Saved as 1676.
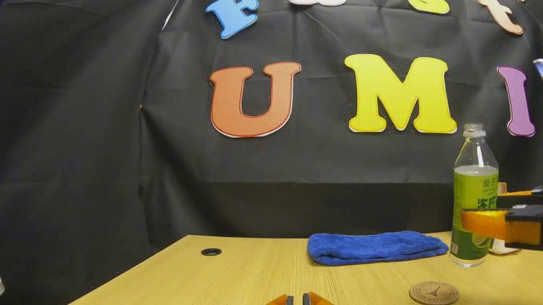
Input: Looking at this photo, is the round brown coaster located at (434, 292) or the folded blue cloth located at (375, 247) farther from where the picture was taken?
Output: folded blue cloth
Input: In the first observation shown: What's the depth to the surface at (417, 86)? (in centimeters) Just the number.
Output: 65.0
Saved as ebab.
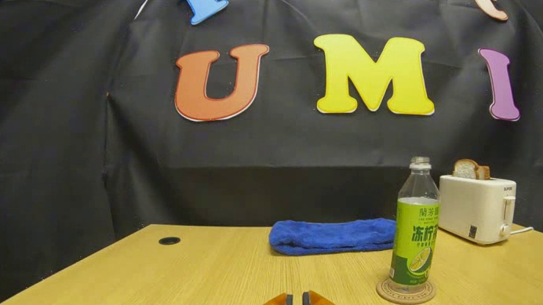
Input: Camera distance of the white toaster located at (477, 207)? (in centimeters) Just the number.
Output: 36.8
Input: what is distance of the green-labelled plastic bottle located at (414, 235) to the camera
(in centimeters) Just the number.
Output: 24.7
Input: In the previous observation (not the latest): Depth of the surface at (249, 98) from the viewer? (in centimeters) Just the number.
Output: 78.8
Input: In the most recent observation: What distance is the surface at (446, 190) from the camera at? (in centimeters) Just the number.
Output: 49.5
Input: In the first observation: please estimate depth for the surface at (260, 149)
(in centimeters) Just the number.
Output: 74.2
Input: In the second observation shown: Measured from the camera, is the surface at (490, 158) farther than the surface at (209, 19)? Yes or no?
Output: No
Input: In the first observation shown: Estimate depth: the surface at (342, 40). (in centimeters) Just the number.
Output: 73.8
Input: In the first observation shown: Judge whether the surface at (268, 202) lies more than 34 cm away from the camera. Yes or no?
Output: Yes
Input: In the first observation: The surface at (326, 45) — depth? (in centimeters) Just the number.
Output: 75.1
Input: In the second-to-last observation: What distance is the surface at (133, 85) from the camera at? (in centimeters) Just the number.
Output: 80.6
